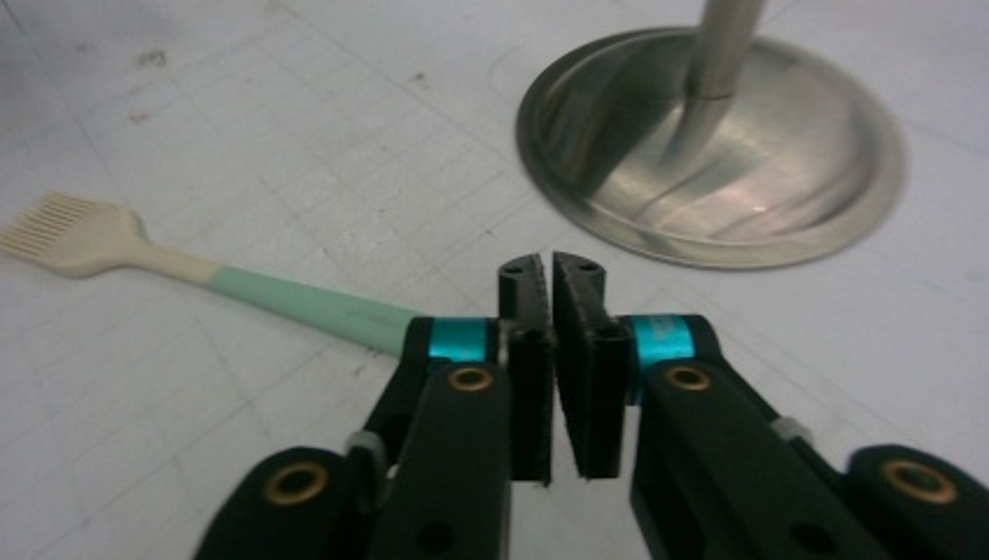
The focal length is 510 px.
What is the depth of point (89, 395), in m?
0.156
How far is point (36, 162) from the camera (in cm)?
22.9
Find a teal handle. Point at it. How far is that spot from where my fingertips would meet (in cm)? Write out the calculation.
Where the fingertips would meet: at (534, 309), depth ≈ 11.2 cm
Teal handle: at (365, 320), depth ≈ 15.8 cm
Ahead = object depth − fingertip depth = 15.8 − 11.2 = 4.6 cm
Right of the fingertips ≈ -4.9 cm
Down from the fingertips ≈ 0.6 cm
Distance = √(ahead² + right² + down²) = √(4.6² + (-4.9)² + 0.6²) = 6.7 cm
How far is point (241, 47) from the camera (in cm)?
27.5
